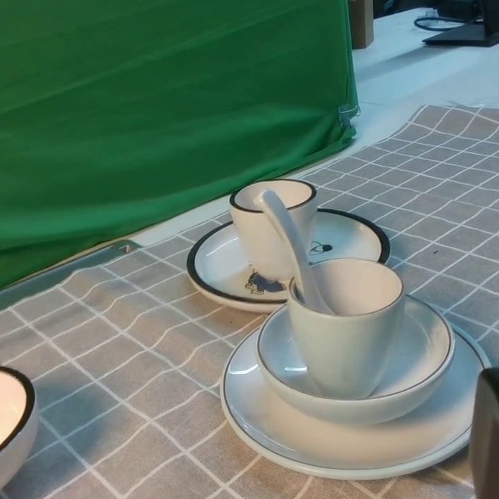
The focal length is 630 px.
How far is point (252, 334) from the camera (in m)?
0.481
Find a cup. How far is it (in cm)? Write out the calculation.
Pixel: (344, 339)
Endpoints: (292, 328), (400, 328)
Apparent size = 400 − 292 = 108 px
Physical size ≈ 6.7 cm
Depth = focal length × physical size ÷ apparent size = 630 × 6.7 ÷ 108 = 39.1 cm
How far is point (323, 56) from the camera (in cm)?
87.7
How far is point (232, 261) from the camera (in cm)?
61.7
